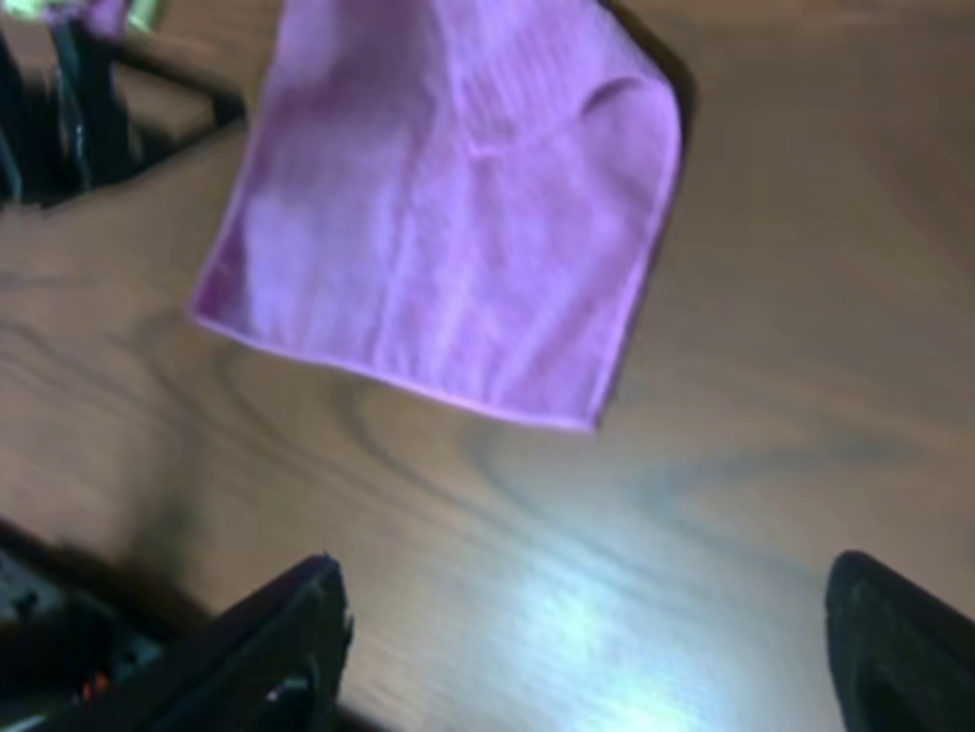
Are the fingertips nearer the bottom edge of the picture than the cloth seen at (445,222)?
Yes.
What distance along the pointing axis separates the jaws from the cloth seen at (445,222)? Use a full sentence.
Projected onto the approach axis, the distance from the fingertips to the cloth seen at (445,222) comes to 0.29 m.
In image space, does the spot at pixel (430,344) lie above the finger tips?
Yes.
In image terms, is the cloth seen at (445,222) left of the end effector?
yes
